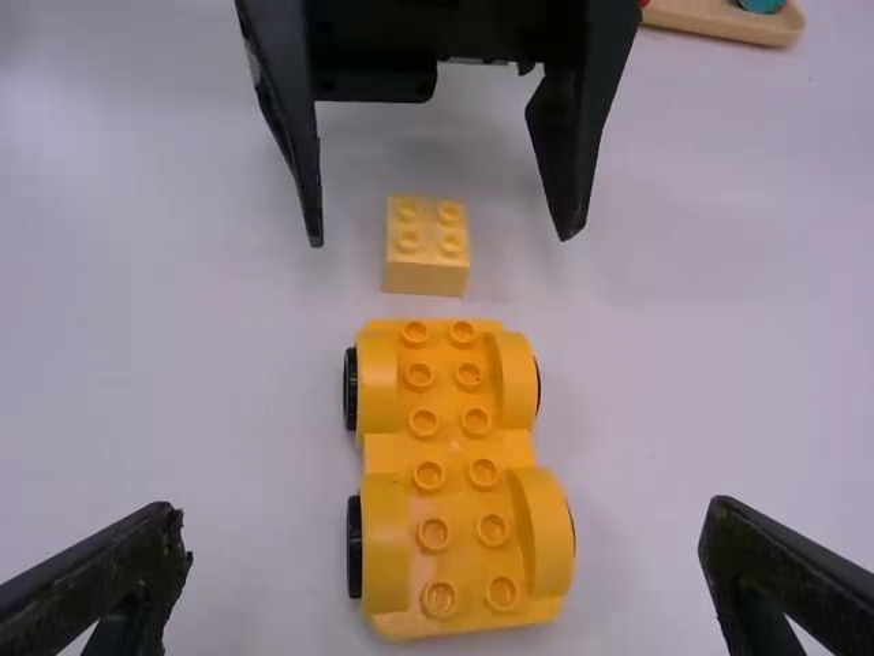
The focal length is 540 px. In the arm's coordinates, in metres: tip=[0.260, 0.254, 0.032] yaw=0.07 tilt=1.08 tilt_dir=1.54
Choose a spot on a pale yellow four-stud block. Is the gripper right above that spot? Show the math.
Pale yellow four-stud block: pixel (425, 252)
Where the gripper would land: (409, 582)
Error right in the image ≈ 0.004 m
Error up in the image ≈ 0.117 m
Image right, in the arm's axes = (cos(yaw), sin(yaw)) = (cos(0.07), sin(0.07)) = (0.998, 0.070)
Image up, in the arm's axes = (-sin(yaw), cos(yaw)) = (-0.070, 0.998)
Move = error right × image right + error up × image up = 0.004 × (0.998, 0.070) + 0.117 × (-0.070, 0.998) = (-0.004, 0.117) m
New position = tip + move = (0.260, 0.254) + (-0.004, 0.117) = (0.256, 0.371) m
Length of the move = √((-0.004)² + 0.117²) = 0.117 m
Lined up (within 0.02 m)? 0.117 ≥ 0.02, so no
